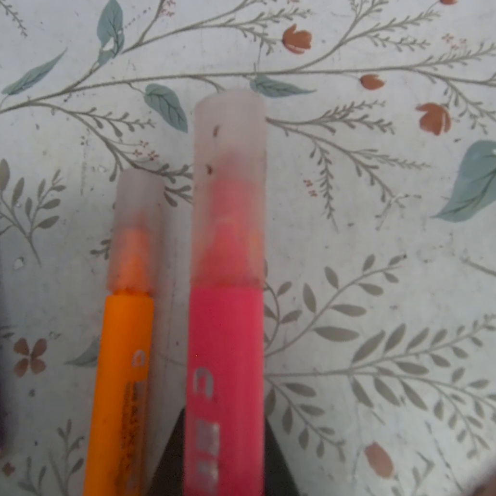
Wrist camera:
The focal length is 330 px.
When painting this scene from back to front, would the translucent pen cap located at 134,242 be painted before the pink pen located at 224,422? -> Yes.
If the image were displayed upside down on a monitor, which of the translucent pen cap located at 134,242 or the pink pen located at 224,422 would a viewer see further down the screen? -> The translucent pen cap.
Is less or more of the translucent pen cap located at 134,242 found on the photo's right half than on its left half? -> Less.
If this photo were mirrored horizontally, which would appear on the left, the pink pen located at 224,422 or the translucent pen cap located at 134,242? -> The pink pen.
